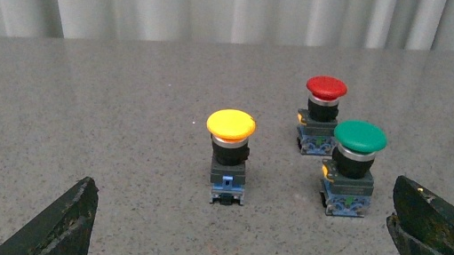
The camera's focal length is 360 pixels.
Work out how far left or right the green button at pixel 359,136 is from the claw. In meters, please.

right: 0.11 m

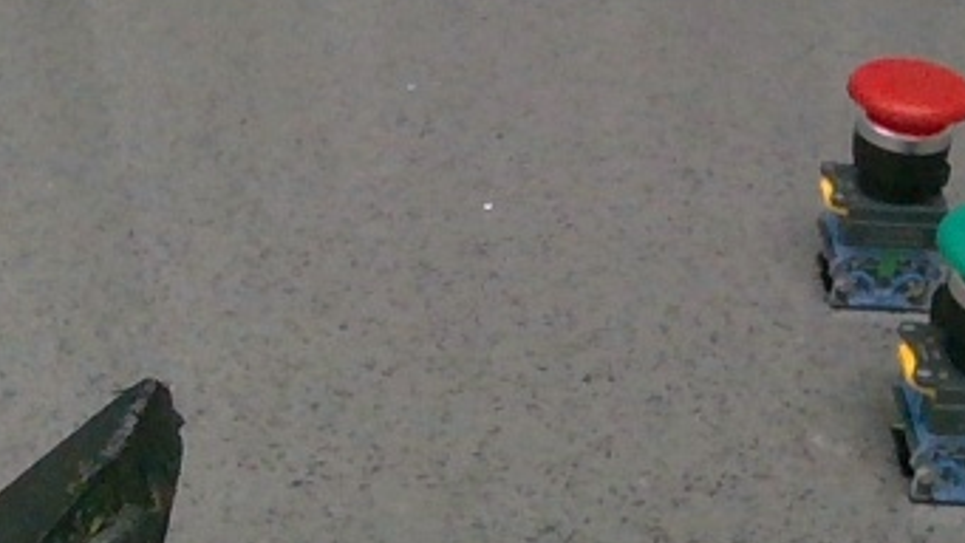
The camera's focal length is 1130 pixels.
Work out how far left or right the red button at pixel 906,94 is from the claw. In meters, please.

right: 0.10 m

